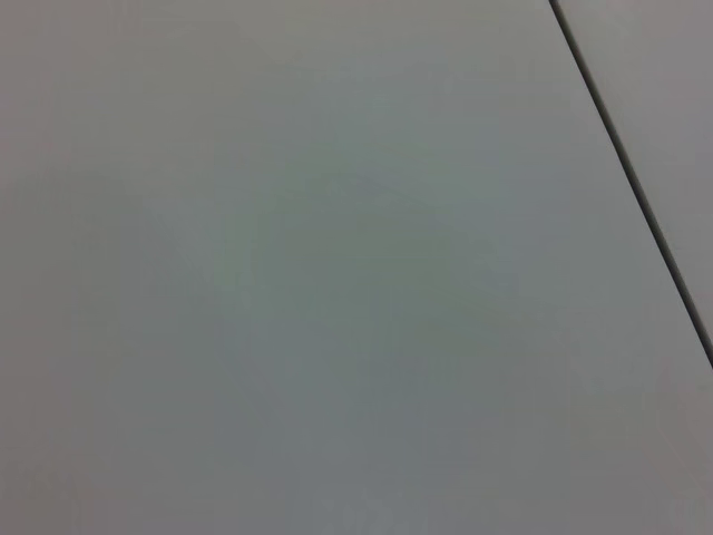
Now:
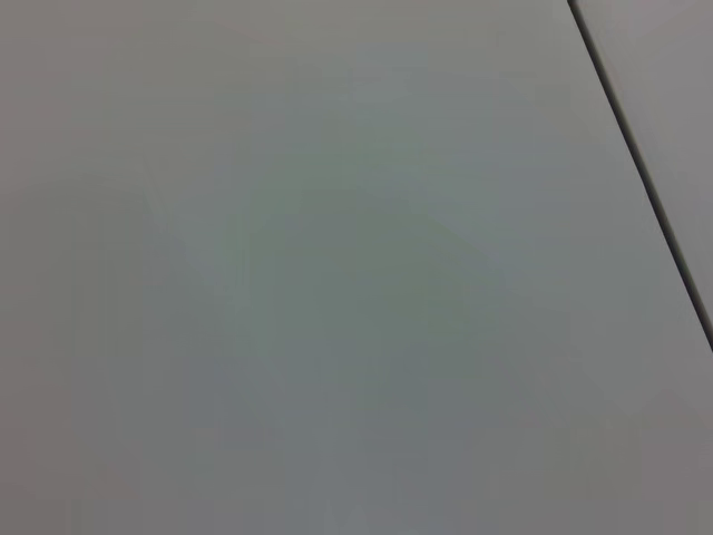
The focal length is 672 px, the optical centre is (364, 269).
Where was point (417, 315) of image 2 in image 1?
[405, 287]
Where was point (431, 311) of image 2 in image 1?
[418, 282]
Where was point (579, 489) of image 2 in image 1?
[565, 445]
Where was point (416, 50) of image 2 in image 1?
[395, 31]
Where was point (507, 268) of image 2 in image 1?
[489, 238]
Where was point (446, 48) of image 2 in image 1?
[424, 28]
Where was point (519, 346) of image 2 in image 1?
[503, 312]
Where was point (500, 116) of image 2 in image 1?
[478, 92]
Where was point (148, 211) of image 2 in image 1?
[140, 196]
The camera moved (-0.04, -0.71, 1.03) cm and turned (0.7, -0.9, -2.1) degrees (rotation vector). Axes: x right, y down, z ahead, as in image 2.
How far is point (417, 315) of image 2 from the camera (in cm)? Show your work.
Same point in image 1: (405, 287)
Lens distortion: small
Corrected for the turn = (405, 287) rotated by (-0.7, 0.9, 2.1) degrees = (415, 297)
Disparity in y = 297 - 315 = -18 px
Pixels from centre = 297 - 269 = 28 px
Depth = (focal length × move down - pixels from centre × move ahead) / disparity = (672 × (-0.71) - 28 × 1.03) / (-18) = (-477.12 - 28.84) / (-18) = -505.96 / (-18) = 28.1 cm
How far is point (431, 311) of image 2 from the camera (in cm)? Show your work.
Same point in image 1: (418, 282)
Lens distortion: small
Corrected for the turn = (418, 282) rotated by (-0.7, 0.9, 2.1) degrees = (428, 292)
Disparity in y = 292 - 311 = -19 px
Pixels from centre = 292 - 269 = 23 px
Depth = (focal length × move down - pixels from centre × move ahead) / disparity = (672 × (-0.71) - 23 × 1.03) / (-19) = (-477.12 - 23.69) / (-19) = -500.81 / (-19) = 26.4 cm
